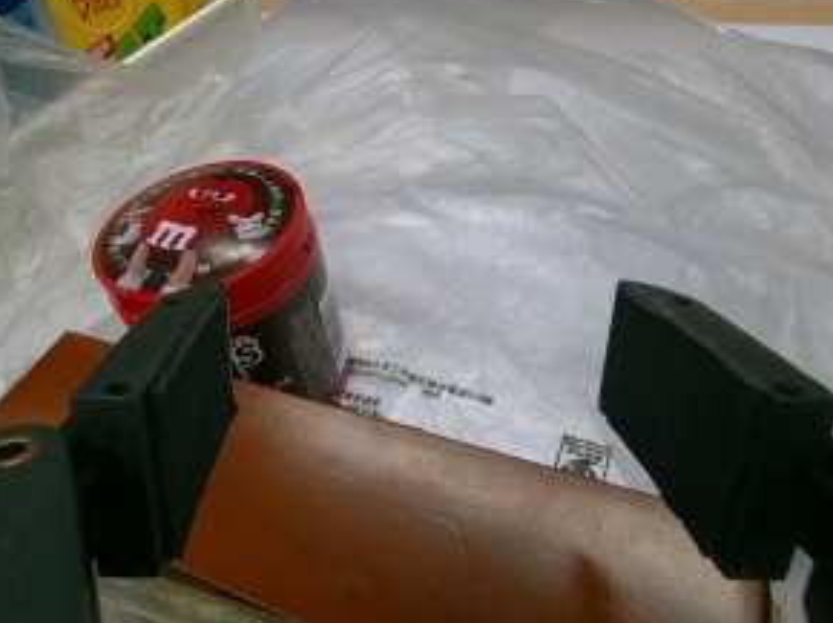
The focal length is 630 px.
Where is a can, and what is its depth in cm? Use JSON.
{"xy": [213, 225], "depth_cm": 17.6}
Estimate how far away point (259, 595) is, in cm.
12.2
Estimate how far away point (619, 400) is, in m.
0.098
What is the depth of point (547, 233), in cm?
26.0
